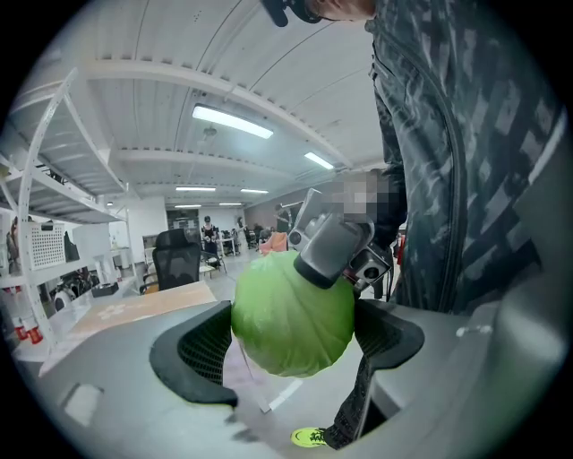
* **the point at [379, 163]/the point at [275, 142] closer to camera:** point at [275, 142]
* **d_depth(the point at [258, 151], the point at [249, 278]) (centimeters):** 301
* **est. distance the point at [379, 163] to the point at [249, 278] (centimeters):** 467
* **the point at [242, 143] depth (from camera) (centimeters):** 272
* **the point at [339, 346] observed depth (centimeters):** 8
